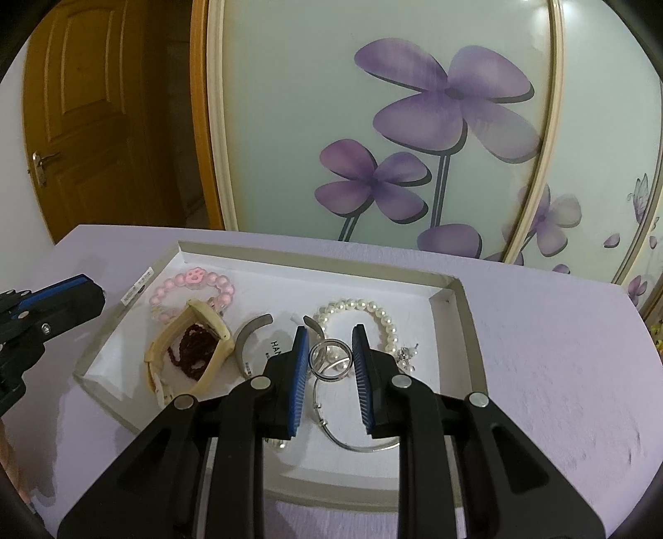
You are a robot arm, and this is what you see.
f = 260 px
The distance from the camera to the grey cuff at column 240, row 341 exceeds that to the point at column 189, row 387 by 31 millimetres.
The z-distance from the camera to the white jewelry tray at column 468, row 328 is 175 millimetres.
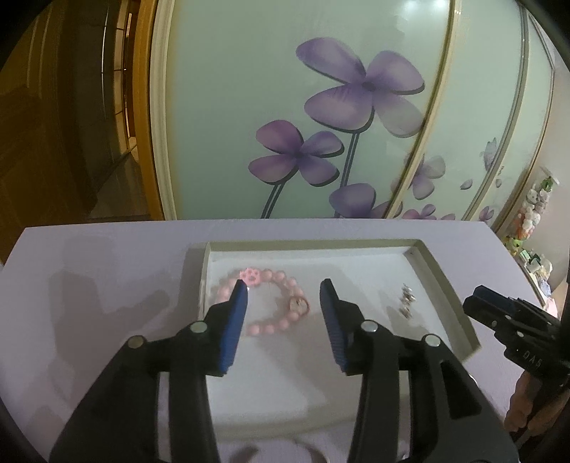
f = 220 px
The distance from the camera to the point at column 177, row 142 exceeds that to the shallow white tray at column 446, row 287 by 262 millimetres.
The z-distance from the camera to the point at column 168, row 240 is 245 millimetres.
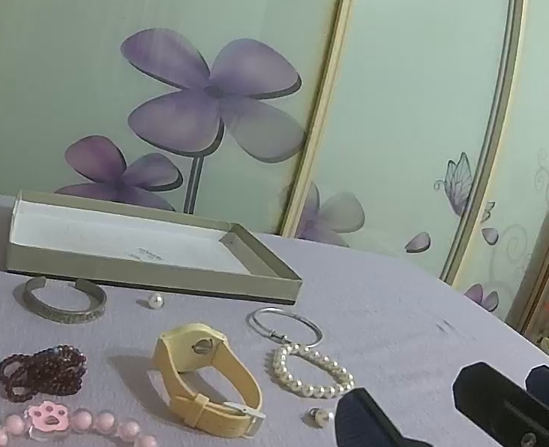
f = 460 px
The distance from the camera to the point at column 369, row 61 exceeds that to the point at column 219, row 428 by 933 millimetres.
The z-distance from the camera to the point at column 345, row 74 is 1150 millimetres.
